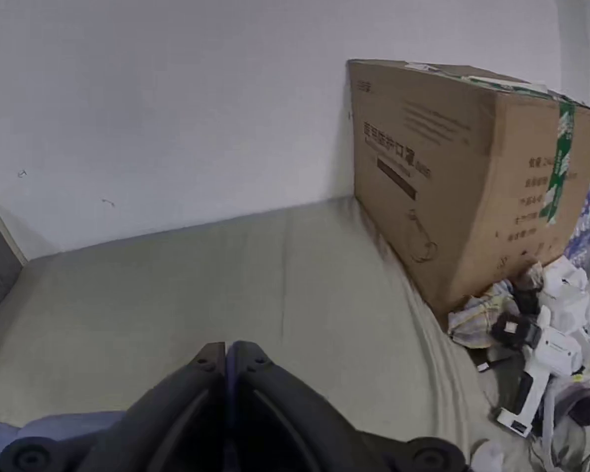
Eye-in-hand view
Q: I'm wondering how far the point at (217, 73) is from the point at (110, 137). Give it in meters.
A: 0.408 m
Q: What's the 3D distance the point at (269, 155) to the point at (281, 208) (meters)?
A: 0.209 m
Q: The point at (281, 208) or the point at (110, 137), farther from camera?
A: the point at (281, 208)
